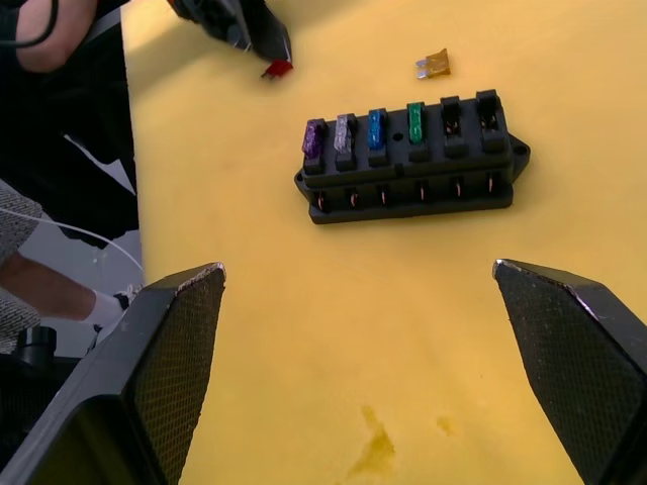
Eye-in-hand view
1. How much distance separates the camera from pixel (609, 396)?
about 63 millimeters
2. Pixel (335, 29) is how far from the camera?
about 282 millimeters
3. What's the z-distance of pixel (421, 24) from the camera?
about 257 millimeters
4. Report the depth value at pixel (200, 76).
about 302 millimeters
